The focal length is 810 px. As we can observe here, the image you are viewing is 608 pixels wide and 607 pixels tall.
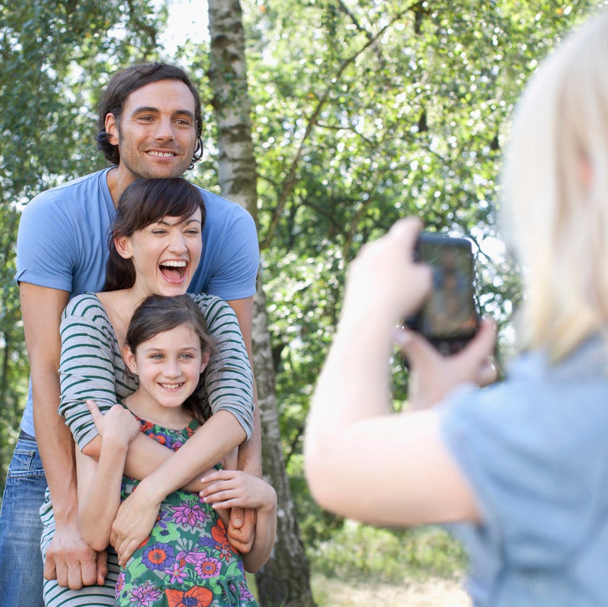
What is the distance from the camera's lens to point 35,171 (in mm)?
5898

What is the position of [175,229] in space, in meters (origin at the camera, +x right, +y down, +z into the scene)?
(-0.39, -0.22, 2.46)

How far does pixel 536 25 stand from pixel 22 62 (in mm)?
5276

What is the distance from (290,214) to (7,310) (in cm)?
581

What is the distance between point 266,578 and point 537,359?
533cm

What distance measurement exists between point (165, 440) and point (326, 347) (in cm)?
718

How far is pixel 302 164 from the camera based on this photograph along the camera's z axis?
10141 mm

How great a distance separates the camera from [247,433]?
2.35 m

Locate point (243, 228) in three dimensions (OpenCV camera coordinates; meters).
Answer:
(-0.21, -0.26, 2.79)

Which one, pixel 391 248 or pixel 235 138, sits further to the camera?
pixel 235 138

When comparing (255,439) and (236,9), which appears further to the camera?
(236,9)

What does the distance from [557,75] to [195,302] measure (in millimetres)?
1746

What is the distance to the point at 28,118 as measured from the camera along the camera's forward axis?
5.73m

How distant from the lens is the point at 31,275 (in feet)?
8.02

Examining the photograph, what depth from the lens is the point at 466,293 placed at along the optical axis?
3.96 ft

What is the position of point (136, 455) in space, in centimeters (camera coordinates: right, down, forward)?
(-45, 41, 217)

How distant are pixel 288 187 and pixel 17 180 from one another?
90.1 inches

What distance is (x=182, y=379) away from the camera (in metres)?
2.33

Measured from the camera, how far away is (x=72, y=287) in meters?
2.60

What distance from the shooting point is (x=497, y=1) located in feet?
25.1

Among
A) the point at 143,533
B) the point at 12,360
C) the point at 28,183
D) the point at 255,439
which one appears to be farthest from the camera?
the point at 12,360

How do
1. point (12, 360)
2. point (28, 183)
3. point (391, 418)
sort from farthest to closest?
1. point (12, 360)
2. point (28, 183)
3. point (391, 418)

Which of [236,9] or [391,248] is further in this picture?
[236,9]
